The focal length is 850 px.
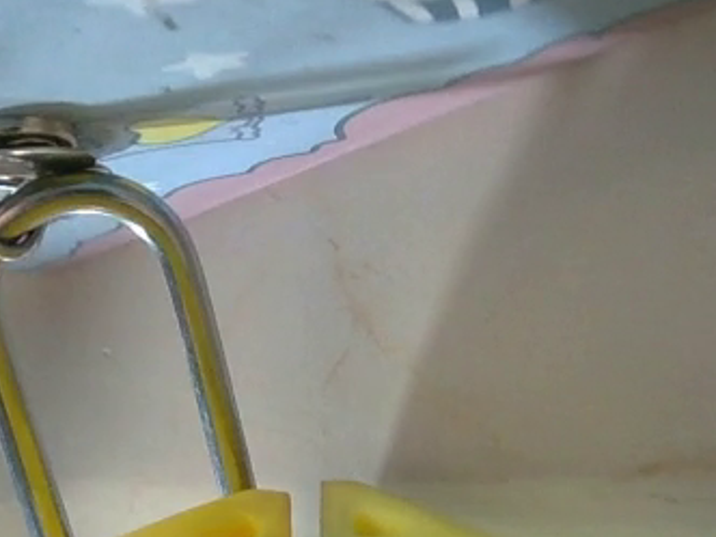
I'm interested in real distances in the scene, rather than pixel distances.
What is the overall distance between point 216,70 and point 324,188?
1.60 inches

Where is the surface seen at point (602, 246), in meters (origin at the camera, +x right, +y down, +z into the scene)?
(0.023, -0.002, 0.083)

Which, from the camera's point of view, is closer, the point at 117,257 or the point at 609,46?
the point at 609,46

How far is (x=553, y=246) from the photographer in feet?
0.286

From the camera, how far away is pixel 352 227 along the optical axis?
106 millimetres

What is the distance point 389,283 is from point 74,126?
41 mm

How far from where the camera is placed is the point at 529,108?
0.088 metres

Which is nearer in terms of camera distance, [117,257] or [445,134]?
[445,134]

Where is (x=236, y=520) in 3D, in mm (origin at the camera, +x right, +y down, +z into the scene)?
(-12, 24, 82)

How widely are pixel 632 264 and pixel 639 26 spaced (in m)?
0.022

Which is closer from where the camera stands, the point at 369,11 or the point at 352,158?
the point at 369,11

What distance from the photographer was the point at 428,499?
101 millimetres

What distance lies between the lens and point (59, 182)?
0.279 feet

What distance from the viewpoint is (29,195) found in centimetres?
8.4

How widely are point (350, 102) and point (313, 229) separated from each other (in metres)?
0.028

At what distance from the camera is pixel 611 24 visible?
7.8 cm

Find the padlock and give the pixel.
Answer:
(208,365)

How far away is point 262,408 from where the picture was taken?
0.121 meters
